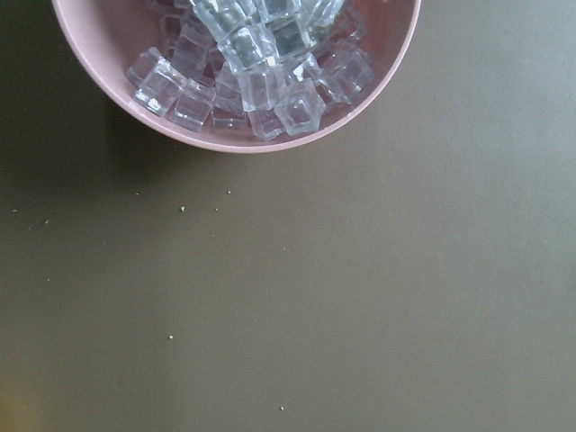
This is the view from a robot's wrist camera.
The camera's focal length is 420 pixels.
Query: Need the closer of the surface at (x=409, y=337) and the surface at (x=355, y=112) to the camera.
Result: That's the surface at (x=355, y=112).
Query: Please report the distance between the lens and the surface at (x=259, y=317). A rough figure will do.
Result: 33 centimeters from the camera.
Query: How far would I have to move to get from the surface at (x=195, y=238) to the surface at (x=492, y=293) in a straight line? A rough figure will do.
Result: 25 centimeters or so.
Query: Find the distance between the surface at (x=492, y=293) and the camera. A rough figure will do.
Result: I'd estimate 35 centimeters.
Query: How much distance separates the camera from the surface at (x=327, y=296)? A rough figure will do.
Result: It's 34 centimeters away.
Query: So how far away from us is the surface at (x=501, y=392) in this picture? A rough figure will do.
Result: 36 centimeters or so.
